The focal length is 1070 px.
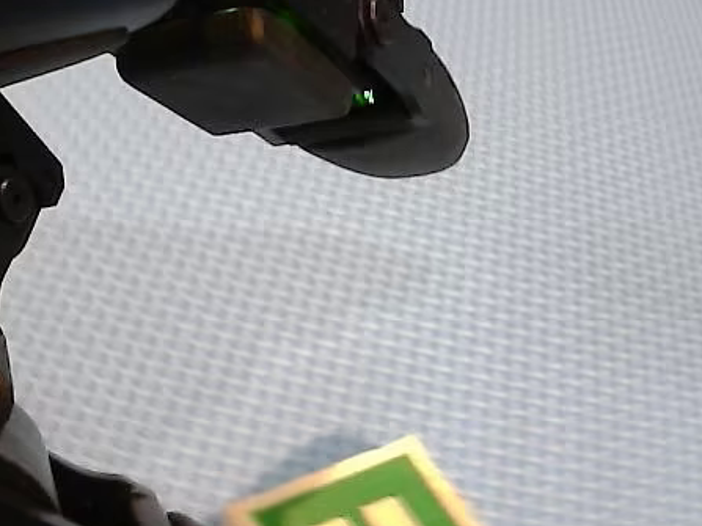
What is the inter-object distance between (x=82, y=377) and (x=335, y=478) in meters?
0.07

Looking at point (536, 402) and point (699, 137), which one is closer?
point (536, 402)

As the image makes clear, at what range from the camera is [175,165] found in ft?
0.82

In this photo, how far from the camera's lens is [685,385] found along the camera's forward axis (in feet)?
0.74

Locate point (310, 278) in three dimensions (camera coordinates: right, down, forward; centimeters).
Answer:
(-0.9, 0.3, 23.0)

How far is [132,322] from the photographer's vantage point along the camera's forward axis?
213mm

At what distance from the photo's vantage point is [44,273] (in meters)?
0.22

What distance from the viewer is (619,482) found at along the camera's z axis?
0.667 ft

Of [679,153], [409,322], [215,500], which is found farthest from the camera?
[679,153]

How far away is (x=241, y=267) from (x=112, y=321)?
31mm

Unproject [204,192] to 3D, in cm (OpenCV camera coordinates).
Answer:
(-3.3, -1.6, 24.5)

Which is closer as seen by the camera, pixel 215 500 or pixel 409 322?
pixel 215 500

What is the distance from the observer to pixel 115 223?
0.763 feet

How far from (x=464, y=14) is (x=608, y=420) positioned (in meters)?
0.16

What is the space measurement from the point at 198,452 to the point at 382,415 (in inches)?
1.43

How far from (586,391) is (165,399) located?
0.09m

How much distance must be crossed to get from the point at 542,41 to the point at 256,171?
119 mm

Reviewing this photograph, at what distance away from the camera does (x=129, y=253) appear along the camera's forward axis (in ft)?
0.74

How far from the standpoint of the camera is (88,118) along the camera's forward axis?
10.16 inches

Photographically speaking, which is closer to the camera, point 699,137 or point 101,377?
point 101,377

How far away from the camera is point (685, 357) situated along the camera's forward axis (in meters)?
0.23

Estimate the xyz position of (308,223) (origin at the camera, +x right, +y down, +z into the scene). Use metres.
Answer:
(-0.010, -0.009, 0.243)

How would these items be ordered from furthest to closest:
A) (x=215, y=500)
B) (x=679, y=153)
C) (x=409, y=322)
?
(x=679, y=153)
(x=409, y=322)
(x=215, y=500)
